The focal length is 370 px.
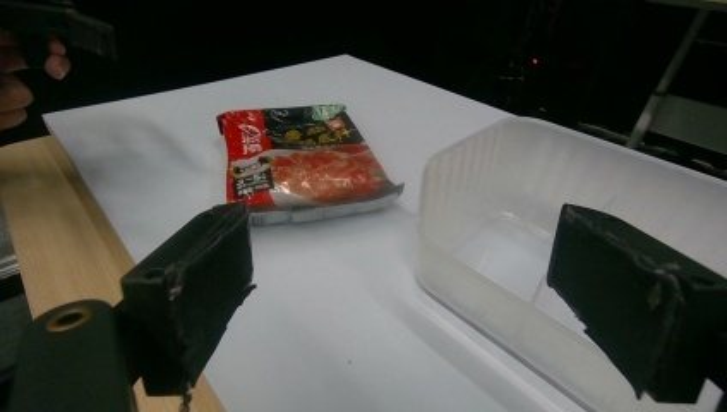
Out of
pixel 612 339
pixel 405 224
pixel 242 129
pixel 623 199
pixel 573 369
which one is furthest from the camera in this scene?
pixel 242 129

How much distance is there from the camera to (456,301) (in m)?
0.240

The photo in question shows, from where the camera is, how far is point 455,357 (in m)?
0.226

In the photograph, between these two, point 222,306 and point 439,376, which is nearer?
point 222,306

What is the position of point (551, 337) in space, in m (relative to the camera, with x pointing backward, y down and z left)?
(-0.195, 0.069, -0.099)

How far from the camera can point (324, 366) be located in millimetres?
219

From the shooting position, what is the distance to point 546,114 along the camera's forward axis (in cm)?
213.2

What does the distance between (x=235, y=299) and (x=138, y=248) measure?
248mm

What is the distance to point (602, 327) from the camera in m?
0.074

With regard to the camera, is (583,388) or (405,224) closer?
(583,388)

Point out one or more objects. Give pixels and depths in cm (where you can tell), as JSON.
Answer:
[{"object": "tub", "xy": [547, 249]}, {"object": "packet", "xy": [304, 167], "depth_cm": 32.0}]

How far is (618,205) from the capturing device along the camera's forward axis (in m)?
0.269

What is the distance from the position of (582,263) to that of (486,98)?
180.9cm

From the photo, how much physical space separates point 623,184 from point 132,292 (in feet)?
0.995

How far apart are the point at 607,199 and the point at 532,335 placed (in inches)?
5.27

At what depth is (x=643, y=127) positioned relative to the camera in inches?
58.88

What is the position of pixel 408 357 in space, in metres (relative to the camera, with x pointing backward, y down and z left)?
(-0.225, 0.092, -0.028)

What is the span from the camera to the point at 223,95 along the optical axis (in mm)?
548
